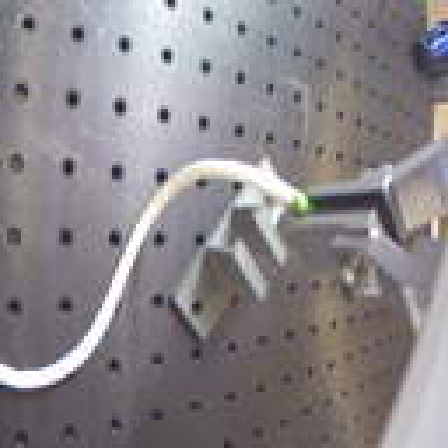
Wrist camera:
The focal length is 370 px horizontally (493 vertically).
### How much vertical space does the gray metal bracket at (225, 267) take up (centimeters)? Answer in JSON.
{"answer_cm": 3.0}

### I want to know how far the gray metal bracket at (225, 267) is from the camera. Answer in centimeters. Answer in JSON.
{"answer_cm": 19.4}

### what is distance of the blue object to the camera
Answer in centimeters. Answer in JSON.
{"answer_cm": 34.2}

